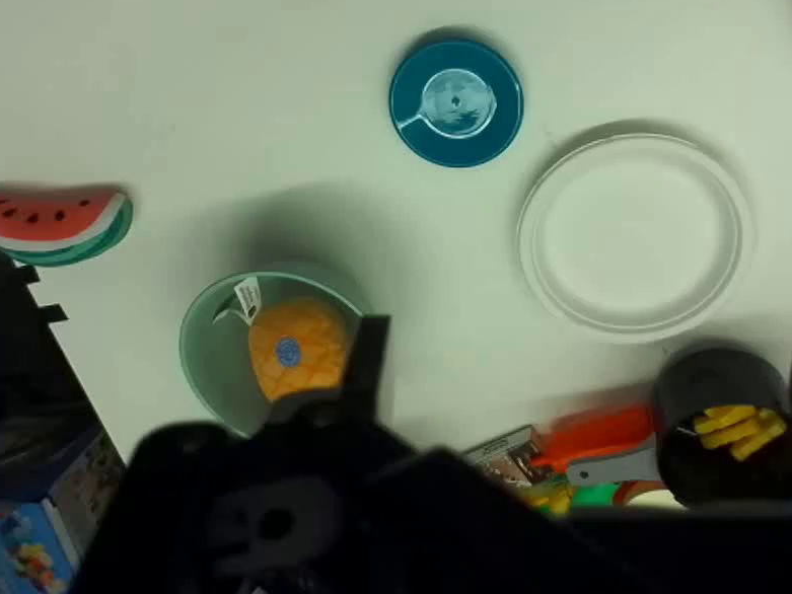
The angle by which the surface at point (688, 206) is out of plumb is 88°.
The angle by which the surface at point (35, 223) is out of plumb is 35°.
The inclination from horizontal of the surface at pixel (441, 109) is 2°.
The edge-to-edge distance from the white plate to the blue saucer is 3.8 centimetres.
